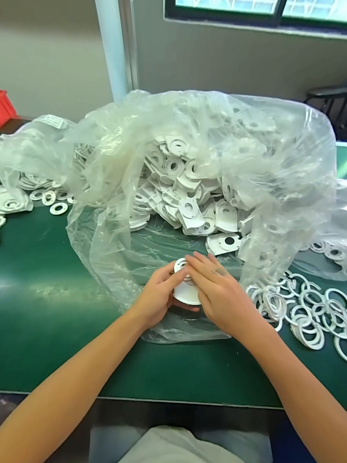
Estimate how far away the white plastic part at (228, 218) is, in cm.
43.2
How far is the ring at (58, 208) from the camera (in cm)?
47.7
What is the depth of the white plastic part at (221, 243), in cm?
42.1
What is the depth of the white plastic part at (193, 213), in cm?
42.0
